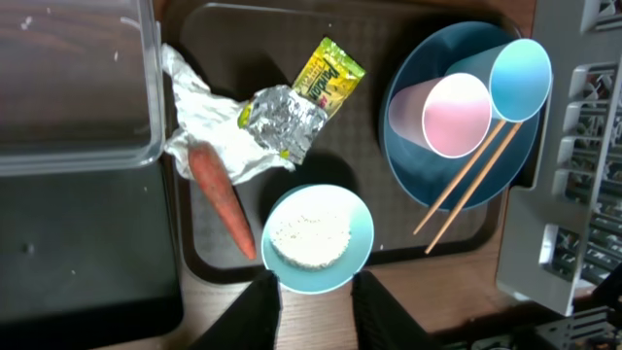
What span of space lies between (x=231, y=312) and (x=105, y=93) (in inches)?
11.56

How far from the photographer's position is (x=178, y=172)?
31.4cm

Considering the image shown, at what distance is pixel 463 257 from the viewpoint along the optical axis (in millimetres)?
445

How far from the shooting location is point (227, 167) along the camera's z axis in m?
0.32

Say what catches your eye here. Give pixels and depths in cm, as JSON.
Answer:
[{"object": "yellow-green wrapper", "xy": [329, 72], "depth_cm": 33.4}, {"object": "orange carrot", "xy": [219, 198], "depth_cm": 30.4}, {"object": "crumpled tissue", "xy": [209, 127], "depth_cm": 30.0}, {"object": "foil ball", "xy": [283, 121], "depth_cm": 30.6}]

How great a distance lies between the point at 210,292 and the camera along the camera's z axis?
353mm

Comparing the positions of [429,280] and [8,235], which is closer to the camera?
[8,235]

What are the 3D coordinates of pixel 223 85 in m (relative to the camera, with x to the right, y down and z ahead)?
(-0.089, -0.089, 0.309)

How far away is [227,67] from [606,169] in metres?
0.42

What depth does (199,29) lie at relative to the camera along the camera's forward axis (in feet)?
0.96

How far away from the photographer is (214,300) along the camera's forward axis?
1.173 feet

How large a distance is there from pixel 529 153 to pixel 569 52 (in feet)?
0.40

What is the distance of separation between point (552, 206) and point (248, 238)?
0.37 m

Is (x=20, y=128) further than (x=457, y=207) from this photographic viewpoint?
No

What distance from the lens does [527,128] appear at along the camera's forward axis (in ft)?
1.21

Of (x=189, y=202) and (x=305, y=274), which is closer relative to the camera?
(x=189, y=202)

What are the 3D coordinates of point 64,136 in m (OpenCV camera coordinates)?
(-0.226, -0.035, 0.283)

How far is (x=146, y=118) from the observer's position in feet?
0.98
